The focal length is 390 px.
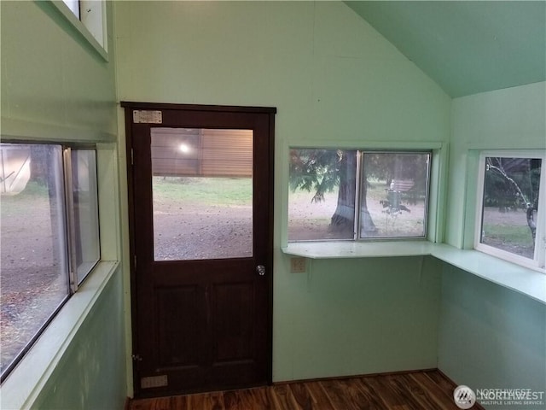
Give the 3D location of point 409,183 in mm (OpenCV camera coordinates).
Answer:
(1046, -167, 3006)

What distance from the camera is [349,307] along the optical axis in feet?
9.71

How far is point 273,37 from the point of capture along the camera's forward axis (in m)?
2.63

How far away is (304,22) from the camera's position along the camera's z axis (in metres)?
2.65

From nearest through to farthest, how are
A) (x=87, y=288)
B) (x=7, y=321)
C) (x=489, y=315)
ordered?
(x=7, y=321) < (x=87, y=288) < (x=489, y=315)

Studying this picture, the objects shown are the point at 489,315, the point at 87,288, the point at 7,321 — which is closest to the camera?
the point at 7,321

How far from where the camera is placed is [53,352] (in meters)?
1.26

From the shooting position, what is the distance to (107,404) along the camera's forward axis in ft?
6.64

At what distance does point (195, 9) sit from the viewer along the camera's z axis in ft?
8.25

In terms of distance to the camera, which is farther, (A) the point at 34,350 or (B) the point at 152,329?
(B) the point at 152,329

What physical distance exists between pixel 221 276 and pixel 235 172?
2.44 feet

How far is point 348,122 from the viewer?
9.14ft

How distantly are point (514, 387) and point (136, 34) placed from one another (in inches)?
126

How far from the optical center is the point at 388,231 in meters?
3.05

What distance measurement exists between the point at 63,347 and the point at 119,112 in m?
1.61

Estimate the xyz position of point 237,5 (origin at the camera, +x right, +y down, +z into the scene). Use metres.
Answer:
(-0.23, -1.30, 2.56)

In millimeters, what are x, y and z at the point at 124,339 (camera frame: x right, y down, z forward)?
(-1003, 910, 2650)

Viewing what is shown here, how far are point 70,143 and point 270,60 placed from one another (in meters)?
1.43

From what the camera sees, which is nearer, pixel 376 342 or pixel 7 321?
pixel 7 321

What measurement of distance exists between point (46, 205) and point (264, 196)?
145 cm

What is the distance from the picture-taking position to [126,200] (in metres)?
2.57

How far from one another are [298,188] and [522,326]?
164 cm
